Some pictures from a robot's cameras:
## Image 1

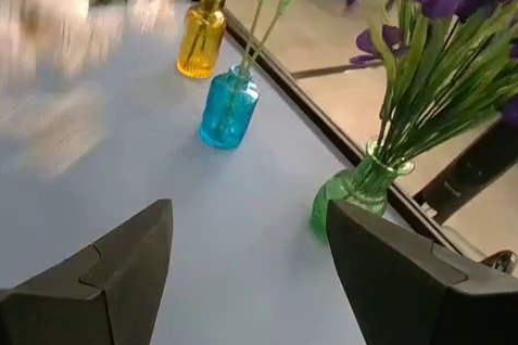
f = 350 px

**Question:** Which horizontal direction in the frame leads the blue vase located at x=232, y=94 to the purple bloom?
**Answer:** Right

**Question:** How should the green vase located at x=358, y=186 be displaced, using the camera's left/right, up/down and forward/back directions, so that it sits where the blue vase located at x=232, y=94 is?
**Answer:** Left: 0.132 m, then up: 0.107 m, then forward: 0.061 m

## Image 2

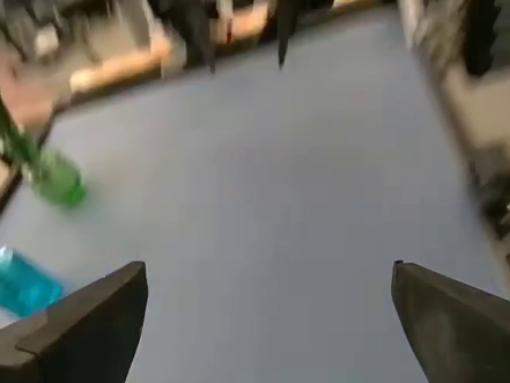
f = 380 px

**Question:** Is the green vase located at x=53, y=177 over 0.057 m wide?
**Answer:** Yes

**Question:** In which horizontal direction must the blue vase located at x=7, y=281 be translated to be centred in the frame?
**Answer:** Right

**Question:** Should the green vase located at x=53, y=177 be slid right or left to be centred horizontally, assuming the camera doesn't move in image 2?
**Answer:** Right

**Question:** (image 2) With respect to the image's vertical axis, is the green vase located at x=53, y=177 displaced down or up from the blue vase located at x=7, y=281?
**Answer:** Up

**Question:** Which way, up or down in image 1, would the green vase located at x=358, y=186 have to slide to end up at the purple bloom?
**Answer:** Up

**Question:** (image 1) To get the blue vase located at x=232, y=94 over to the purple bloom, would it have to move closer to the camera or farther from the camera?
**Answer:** Closer

